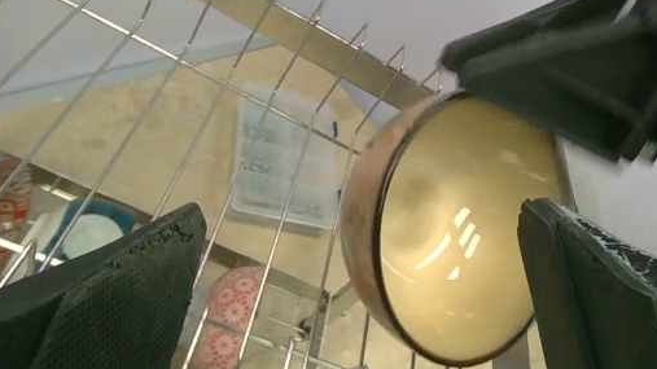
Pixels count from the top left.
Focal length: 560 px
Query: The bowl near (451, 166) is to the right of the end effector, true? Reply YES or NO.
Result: YES
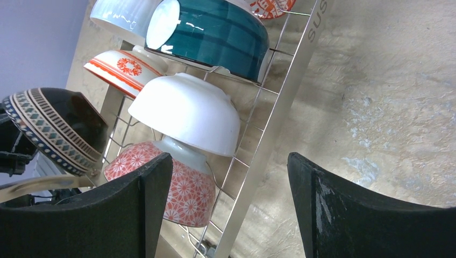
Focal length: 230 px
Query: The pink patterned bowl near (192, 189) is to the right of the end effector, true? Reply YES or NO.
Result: NO
